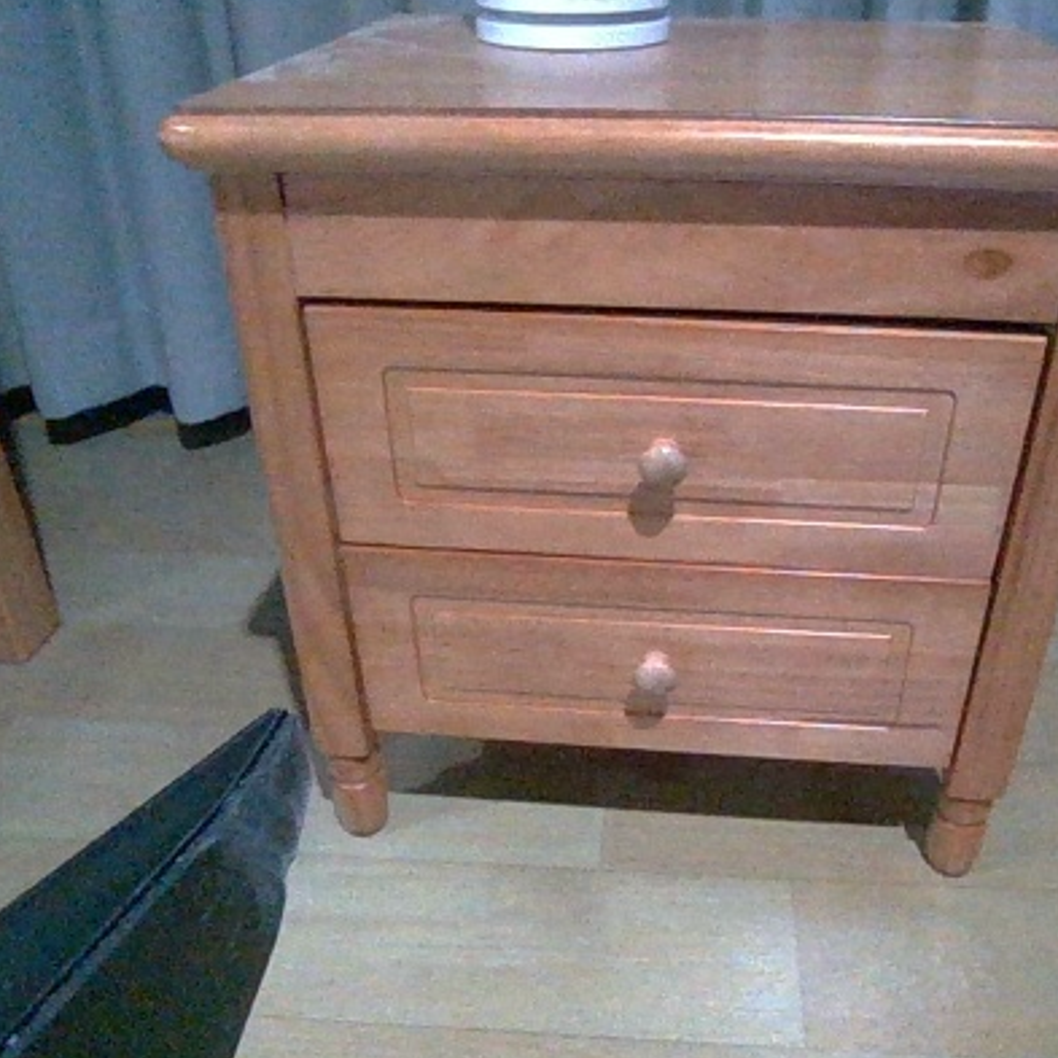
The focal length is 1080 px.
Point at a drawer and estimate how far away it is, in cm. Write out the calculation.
Pixel: (483, 644)
Edges: (359, 638), (966, 676)
Size in the image = √((966 − 359)² + (676 − 638)²) = 608 px
Physical size ≈ 35.3 cm
Depth = focal length × physical size / size in the image = 1080 × 35.3 / 608 = 62.7 cm
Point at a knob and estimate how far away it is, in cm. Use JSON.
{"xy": [663, 464], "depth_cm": 55.4}
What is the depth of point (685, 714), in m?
0.642
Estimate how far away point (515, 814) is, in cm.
77.6
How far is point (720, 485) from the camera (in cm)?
56.4
